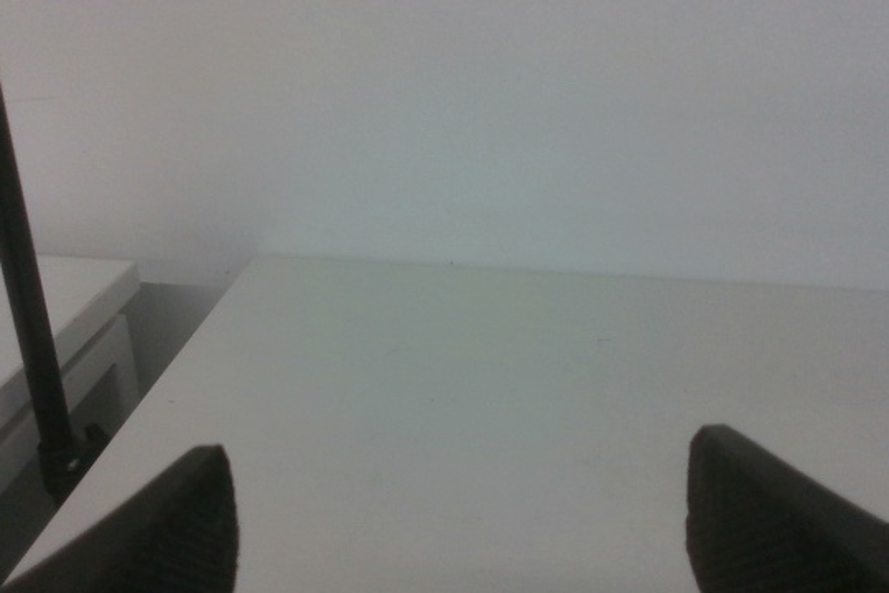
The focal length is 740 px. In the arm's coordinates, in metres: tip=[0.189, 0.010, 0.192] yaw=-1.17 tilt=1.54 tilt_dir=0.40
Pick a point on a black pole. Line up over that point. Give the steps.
Black pole: pixel (9, 247)
Where the gripper would land: below the picture
Offset right in the picture ≈ -0.253 m
Offset up in the picture ≈ 0.316 m
Picture right, in the arm's axes = (cos(yaw), sin(yaw)) = (cos(-1.17), sin(-1.17)) = (0.390, -0.921)
Picture up, in the arm's axes = (-sin(yaw), cos(yaw)) = (0.921, 0.390)
Move = offset right × picture right + offset up × picture up = -0.253 × (0.390, -0.921) + 0.316 × (0.921, 0.390) = (0.192, 0.356) m
Target = tip + move = (0.189, 0.010) + (0.192, 0.356) = (0.381, 0.366) m
Distance to move = √(0.192² + 0.356²) = 0.404 m
Lined up already (within 0.02 m)? 0.404 ≥ 0.02, so no
